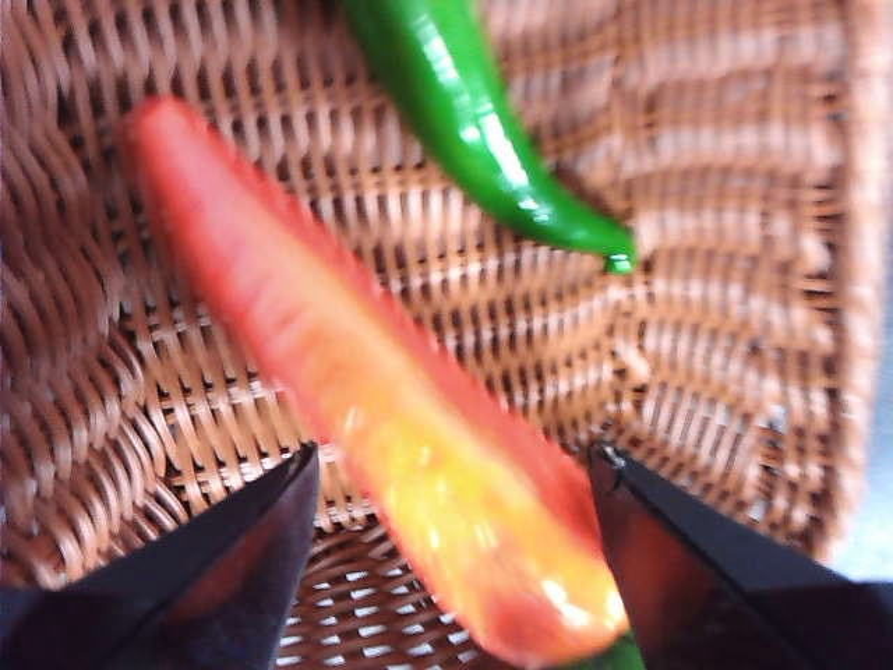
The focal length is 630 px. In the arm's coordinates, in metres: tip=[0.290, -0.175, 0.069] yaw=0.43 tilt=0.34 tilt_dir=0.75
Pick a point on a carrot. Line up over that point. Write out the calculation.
Carrot: pixel (377, 419)
Where the gripper would land: (462, 488)
Error right in the picture ≈ -0.015 m
Error up in the picture ≈ 0.015 m
Picture right, in the arm's axes = (cos(yaw), sin(yaw)) = (cos(0.43), sin(0.43)) = (0.909, 0.417)
Picture up, in the arm's axes = (-sin(yaw), cos(yaw)) = (-0.417, 0.909)
Move = error right × picture right + error up × picture up = -0.015 × (0.909, 0.417) + 0.015 × (-0.417, 0.909) = (-0.020, 0.007) m
Target = tip + move = (0.290, -0.175) + (-0.020, 0.007) = (0.270, -0.168) m
Length of the move = √((-0.020)² + 0.007²) = 0.021 m
Lined up before moving (within 0.02 m)? 0.021 ≥ 0.02, so no
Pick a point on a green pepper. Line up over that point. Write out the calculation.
Green pepper: pixel (475, 126)
Where the gripper would land: (462, 488)
Error right in the picture ≈ 0.015 m
Error up in the picture ≈ 0.069 m
Picture right, in the arm's axes = (cos(yaw), sin(yaw)) = (cos(0.43), sin(0.43)) = (0.909, 0.417)
Picture up, in the arm's axes = (-sin(yaw), cos(yaw)) = (-0.417, 0.909)
Move = error right × picture right + error up × picture up = 0.015 × (0.909, 0.417) + 0.069 × (-0.417, 0.909) = (-0.015, 0.069) m
Target = tip + move = (0.290, -0.175) + (-0.015, 0.069) = (0.275, -0.106) m
Length of the move = √((-0.015)² + 0.069²) = 0.071 m
Lined up before moving (within 0.02 m)? 0.071 ≥ 0.02, so no
